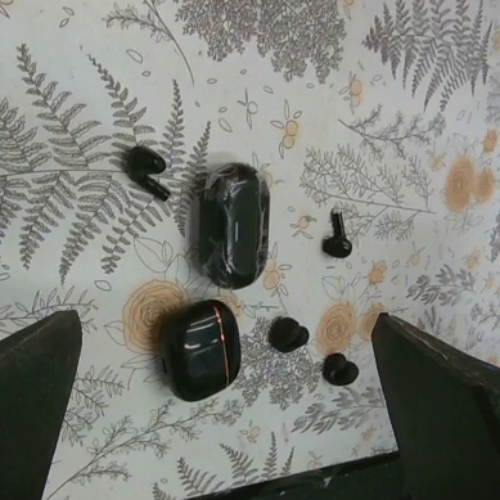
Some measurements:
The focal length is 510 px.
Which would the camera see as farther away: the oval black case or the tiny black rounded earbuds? The tiny black rounded earbuds
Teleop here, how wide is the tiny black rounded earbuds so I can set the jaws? 28 mm
